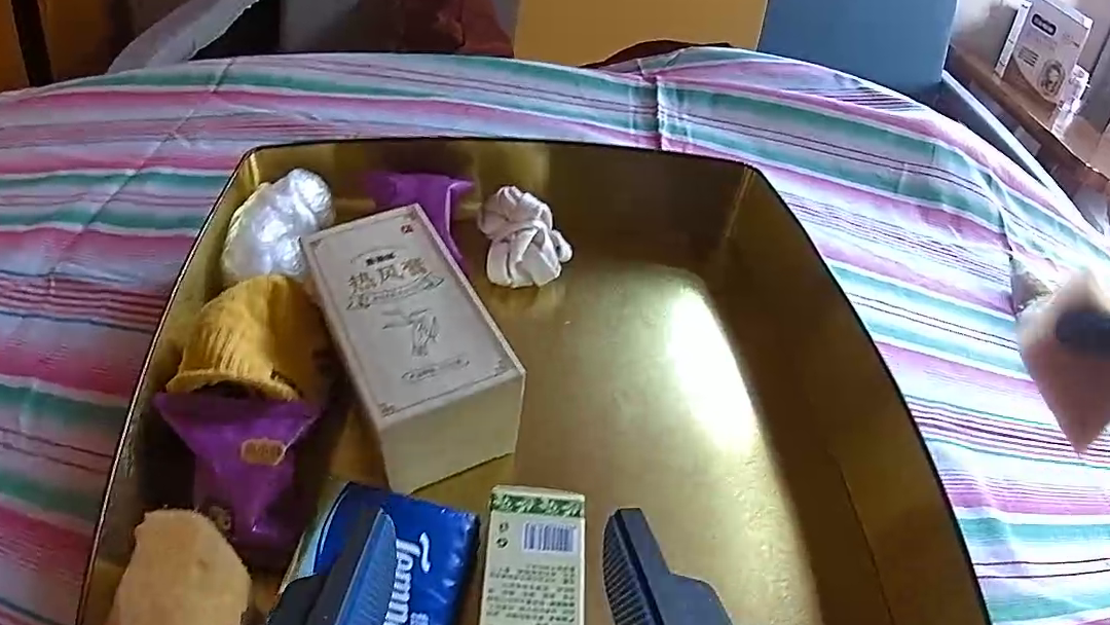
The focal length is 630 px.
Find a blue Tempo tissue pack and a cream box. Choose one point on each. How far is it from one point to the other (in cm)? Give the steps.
Blue Tempo tissue pack: pixel (435, 536), depth ~ 18.8 cm
Cream box: pixel (435, 373), depth ~ 20.0 cm
Difference across the image ~ 5.0 cm
Depth difference = 20.0 - 18.8 = 1.2 cm
Distance = sqrt(difference across the image**2 + depth difference**2) = sqrt(5.0**2 + 1.2**2) = 5.1 cm
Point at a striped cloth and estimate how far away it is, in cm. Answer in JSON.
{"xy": [35, 276], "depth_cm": 29.0}
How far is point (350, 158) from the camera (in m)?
0.303
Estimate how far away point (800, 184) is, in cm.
42.1
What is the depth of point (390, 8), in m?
0.816
